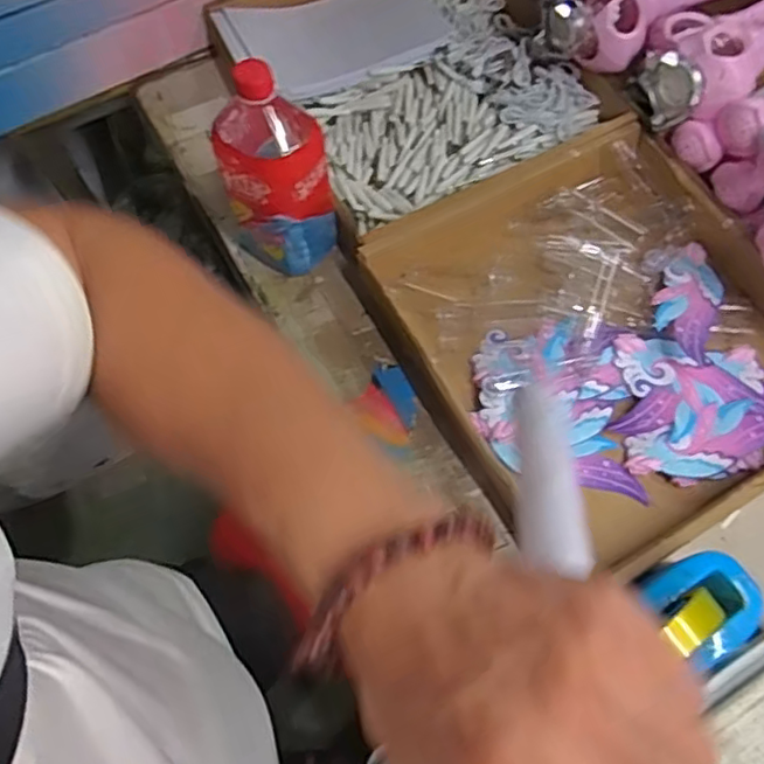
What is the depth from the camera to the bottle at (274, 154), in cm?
62.2
